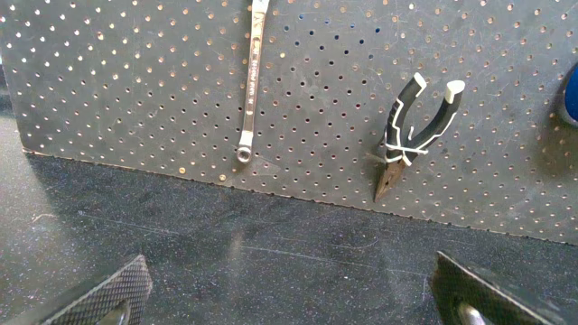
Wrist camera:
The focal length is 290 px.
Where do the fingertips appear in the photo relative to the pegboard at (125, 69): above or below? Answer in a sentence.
The fingertips appear below the pegboard at (125, 69) in the photo.
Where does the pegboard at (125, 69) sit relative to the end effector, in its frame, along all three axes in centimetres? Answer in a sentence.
Relative to the gripper's fingertips, the pegboard is positioned 19 cm left, 2 cm up and 25 cm forward.
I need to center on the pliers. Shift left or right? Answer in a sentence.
Relative to the end effector, the pliers falls on the right.
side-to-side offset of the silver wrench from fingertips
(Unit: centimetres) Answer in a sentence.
Centering the tool tip on the silver wrench calls for a sideways translation of 4 cm left.
